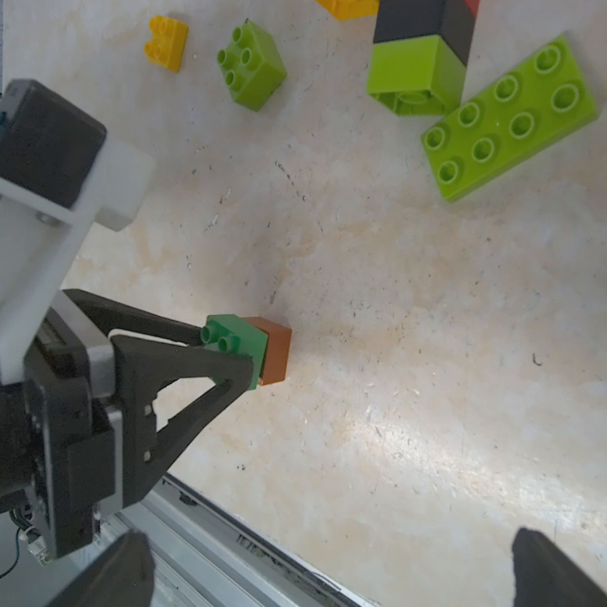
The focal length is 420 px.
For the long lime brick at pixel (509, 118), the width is 33 millimeters.
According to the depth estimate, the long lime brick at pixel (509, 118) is 169 millimeters from the camera.
